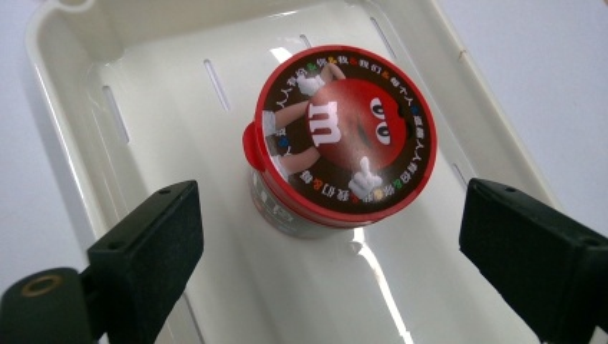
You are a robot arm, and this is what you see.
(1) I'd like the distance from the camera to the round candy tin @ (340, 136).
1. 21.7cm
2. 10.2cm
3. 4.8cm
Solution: 2
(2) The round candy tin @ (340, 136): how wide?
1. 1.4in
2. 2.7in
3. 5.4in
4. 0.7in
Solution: 2
